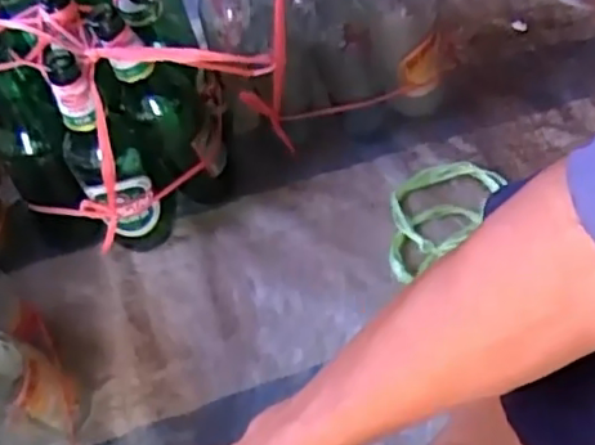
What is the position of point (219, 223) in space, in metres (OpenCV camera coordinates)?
(-0.082, 0.000, 0.826)

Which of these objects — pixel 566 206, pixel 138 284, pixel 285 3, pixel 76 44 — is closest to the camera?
pixel 566 206

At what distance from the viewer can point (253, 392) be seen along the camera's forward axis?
711 mm

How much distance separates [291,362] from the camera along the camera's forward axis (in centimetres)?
73.3

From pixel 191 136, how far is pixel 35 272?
22.6cm

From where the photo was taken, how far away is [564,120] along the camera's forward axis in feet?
2.81

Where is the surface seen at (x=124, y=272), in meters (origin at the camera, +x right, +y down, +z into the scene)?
(-0.176, 0.050, 0.798)

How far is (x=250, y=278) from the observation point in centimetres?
78.3

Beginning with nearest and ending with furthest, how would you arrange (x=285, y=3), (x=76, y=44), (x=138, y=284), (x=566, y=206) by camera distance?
1. (x=566, y=206)
2. (x=76, y=44)
3. (x=285, y=3)
4. (x=138, y=284)

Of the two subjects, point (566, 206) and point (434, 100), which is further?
point (434, 100)

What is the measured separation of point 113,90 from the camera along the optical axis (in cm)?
69.9

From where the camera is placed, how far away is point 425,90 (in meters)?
0.81

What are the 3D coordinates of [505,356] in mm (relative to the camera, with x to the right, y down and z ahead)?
(92, 59, 324)

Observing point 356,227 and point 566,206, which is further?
point 356,227

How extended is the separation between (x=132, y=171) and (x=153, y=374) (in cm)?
19.6

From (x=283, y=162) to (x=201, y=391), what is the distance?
0.883ft

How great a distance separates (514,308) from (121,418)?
50.8 centimetres

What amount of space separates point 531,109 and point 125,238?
0.48m

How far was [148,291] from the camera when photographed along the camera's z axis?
78.9 centimetres

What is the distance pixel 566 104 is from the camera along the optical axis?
33.93 inches

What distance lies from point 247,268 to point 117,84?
8.97 inches

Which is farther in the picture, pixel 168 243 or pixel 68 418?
pixel 168 243

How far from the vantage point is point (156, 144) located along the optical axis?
738mm
